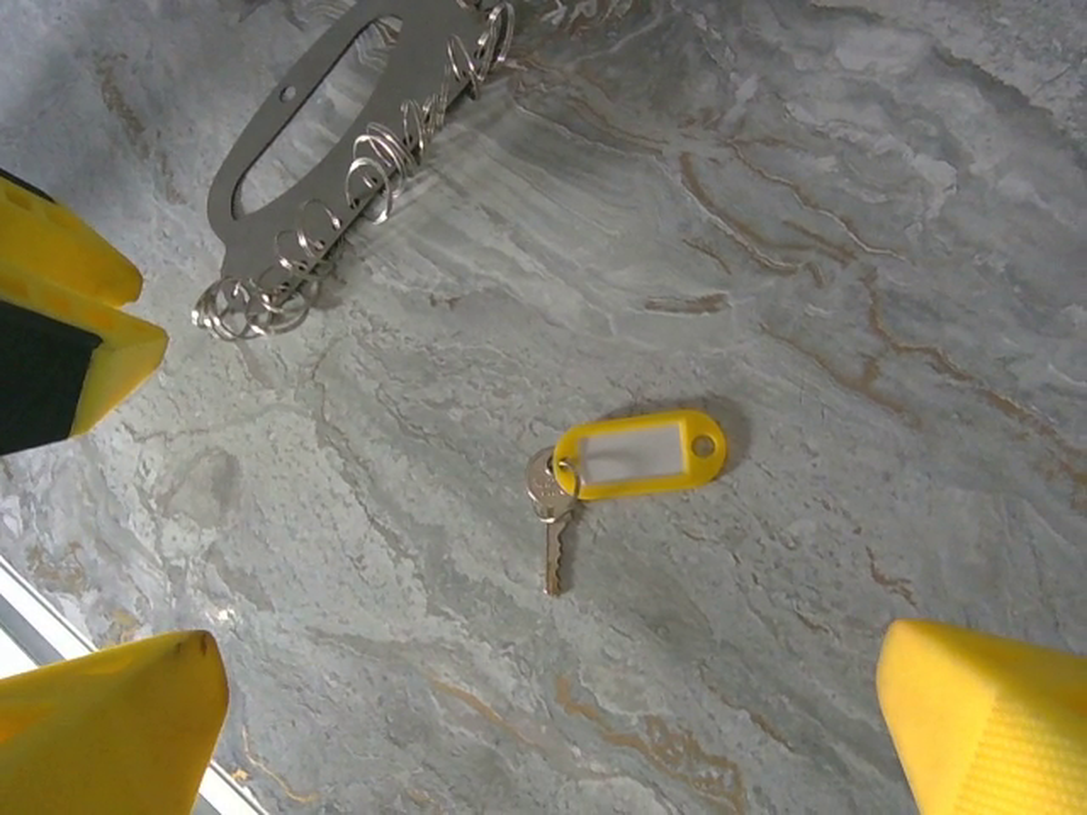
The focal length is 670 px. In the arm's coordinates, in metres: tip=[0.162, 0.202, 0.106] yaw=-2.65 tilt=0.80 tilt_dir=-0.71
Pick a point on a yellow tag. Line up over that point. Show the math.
Yellow tag: pixel (642, 452)
Going straight down, the gripper lands at: (674, 632)
Gap right in the image: about -0.005 m
Gap up in the image: about 0.048 m
Image right, in the arm's axes = (cos(yaw), sin(yaw)) = (cos(-2.65), sin(-2.65)) = (-0.882, -0.472)
Image up, in the arm's axes = (-sin(yaw), cos(yaw)) = (0.472, -0.882)
Move = gap right * image right + gap up * image up = -0.005 * (-0.882, -0.472) + 0.048 * (0.472, -0.882) = (0.027, -0.040) m
Goal = tip + move = (0.162, 0.202) + (0.027, -0.040) = (0.189, 0.162) m
Distance to move = sqrt(0.027^2 + (-0.040)^2) = 0.048 m
Lined up before the move (within 0.02 m)? 0.048 >= 0.02, so no
